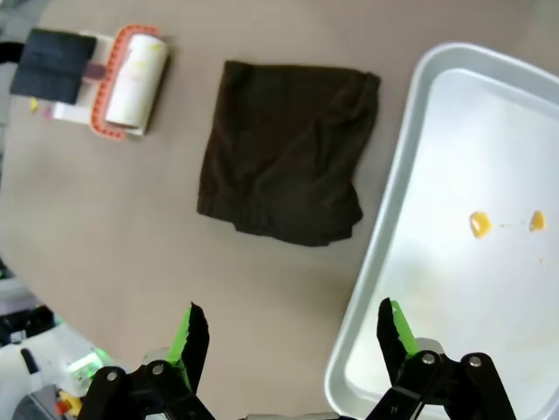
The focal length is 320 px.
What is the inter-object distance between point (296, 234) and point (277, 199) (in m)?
0.036

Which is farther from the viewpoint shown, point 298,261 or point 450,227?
point 298,261

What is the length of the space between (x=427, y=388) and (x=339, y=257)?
0.693ft

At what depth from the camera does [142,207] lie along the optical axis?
360 millimetres

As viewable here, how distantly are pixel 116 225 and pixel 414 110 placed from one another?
1.197 feet

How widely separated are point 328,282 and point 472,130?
0.624 ft

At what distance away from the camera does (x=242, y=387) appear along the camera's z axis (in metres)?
0.324

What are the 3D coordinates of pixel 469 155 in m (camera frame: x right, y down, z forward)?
(0.165, -0.052, 0.240)

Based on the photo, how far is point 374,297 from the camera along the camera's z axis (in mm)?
269

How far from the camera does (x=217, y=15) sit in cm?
32.0

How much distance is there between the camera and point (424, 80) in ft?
0.772

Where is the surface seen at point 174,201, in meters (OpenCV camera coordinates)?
(-0.118, -0.015, 0.343)

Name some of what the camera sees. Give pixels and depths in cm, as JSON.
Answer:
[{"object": "tray", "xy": [489, 140], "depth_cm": 23.3}, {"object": "dark cloth", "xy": [283, 163], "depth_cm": 28.3}]

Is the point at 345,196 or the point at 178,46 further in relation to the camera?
the point at 178,46

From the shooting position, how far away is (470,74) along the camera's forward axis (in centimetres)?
23.4

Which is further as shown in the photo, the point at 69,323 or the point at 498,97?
the point at 69,323

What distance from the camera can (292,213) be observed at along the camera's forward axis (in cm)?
28.0

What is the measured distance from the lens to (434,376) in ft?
0.253
